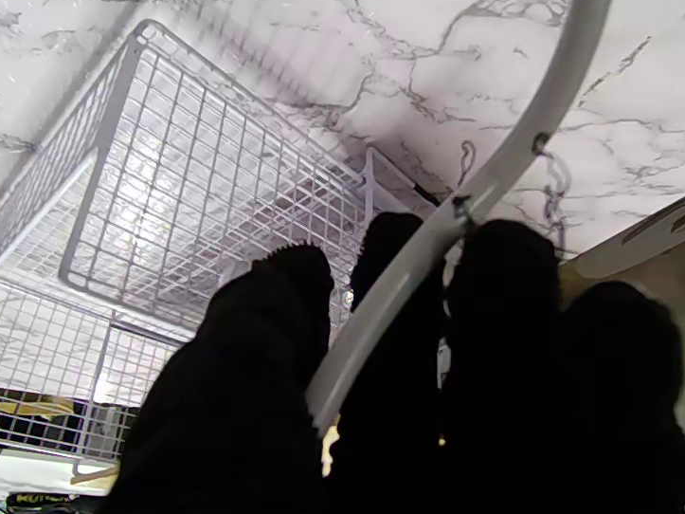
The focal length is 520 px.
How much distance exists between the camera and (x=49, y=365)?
72.4 centimetres

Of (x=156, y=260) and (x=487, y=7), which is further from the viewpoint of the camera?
(x=156, y=260)

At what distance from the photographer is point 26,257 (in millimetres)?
476

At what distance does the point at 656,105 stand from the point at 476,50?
0.12m

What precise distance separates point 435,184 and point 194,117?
169mm

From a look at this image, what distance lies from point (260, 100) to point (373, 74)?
7.0 centimetres

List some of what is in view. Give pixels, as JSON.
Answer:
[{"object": "white cord", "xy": [430, 247]}]

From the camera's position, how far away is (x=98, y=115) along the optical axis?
0.24 metres

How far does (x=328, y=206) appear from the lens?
37.8 centimetres

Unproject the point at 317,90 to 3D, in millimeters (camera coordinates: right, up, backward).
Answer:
(-14, 97, -314)

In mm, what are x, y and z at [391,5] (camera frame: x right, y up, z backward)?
(25, 125, -267)

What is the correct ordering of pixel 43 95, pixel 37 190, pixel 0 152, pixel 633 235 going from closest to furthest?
pixel 37 190 < pixel 43 95 < pixel 0 152 < pixel 633 235

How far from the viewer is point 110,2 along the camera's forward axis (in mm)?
274

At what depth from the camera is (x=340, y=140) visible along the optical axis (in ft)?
1.14

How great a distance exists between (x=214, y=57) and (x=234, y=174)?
3.58 inches

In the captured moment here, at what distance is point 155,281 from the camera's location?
51.1 cm

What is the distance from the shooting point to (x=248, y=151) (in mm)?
359

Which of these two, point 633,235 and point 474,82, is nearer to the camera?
point 474,82
